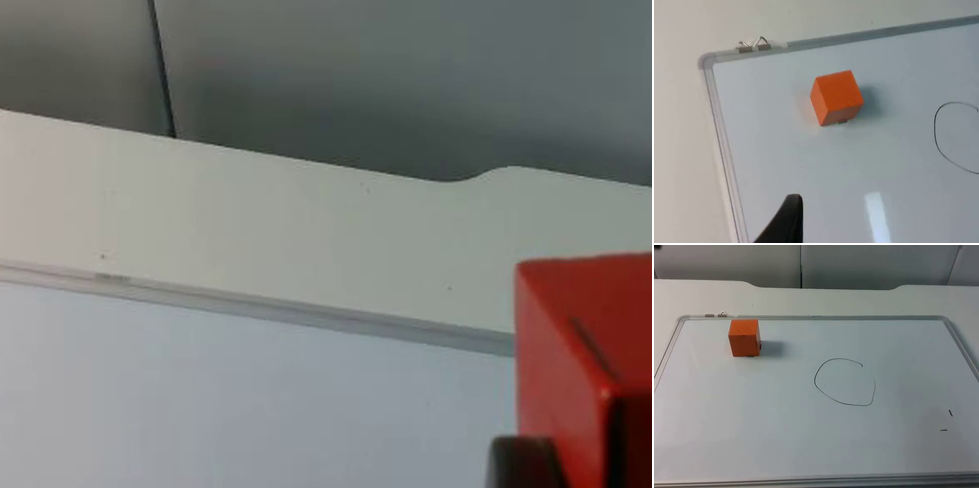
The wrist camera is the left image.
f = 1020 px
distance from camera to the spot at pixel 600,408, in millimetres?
94
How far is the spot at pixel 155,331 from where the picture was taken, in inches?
24.7
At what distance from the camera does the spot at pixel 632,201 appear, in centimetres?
71.4
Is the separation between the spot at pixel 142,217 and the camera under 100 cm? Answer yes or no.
Yes.
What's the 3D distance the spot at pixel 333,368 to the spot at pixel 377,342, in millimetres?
33
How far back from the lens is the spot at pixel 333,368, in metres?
0.611
